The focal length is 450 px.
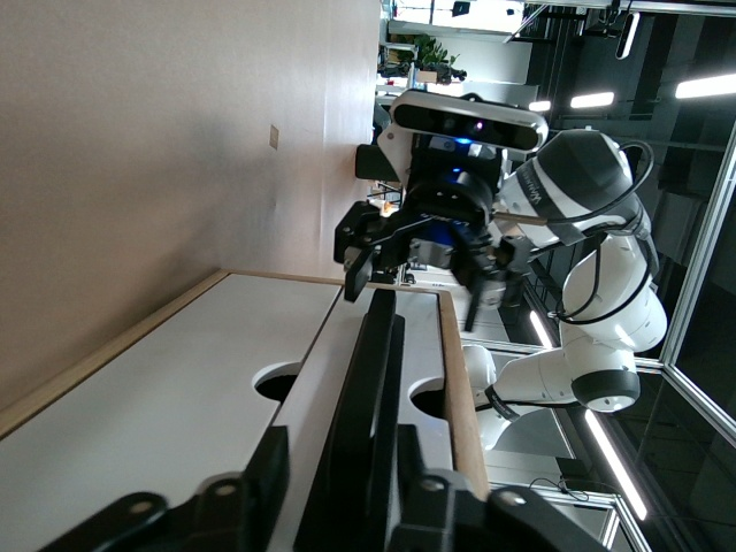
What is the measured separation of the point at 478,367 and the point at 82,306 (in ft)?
2.778

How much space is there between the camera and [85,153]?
0.730 feet

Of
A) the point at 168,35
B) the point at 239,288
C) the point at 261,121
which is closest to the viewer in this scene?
the point at 168,35

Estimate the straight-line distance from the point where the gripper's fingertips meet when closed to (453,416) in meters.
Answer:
0.074

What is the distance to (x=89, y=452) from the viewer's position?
0.187 metres

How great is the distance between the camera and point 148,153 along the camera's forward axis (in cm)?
27.6

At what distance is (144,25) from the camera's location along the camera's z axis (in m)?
0.257

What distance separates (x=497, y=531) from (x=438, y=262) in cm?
25.6

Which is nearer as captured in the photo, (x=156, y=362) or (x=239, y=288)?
(x=156, y=362)

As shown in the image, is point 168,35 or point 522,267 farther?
point 522,267

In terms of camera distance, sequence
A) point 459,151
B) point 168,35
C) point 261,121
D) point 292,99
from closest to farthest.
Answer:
point 168,35 → point 459,151 → point 261,121 → point 292,99

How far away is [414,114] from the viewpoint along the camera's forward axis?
0.334 metres

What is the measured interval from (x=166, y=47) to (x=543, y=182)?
0.351 m

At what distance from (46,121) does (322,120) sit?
60.5 centimetres

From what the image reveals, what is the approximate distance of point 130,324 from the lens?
280 mm

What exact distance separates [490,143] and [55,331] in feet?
0.972

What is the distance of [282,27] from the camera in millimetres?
497

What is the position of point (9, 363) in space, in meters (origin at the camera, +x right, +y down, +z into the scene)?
(-0.158, 0.036, 0.192)

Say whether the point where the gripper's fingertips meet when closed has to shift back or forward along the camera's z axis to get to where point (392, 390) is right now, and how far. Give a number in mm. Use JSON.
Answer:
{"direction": "forward", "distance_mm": 66}

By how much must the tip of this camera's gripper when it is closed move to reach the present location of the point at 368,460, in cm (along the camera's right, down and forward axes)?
(0.9, -0.2, -1.5)

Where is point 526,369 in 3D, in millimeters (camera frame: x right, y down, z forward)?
(305, 175, 877)

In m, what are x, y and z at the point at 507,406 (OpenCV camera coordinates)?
(0.277, 0.256, 0.906)

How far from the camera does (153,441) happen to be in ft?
0.641

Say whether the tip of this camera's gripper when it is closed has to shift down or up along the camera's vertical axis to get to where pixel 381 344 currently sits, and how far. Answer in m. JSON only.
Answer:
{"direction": "up", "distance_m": 0.032}

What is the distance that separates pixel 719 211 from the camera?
61.83 inches

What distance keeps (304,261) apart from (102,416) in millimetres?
536
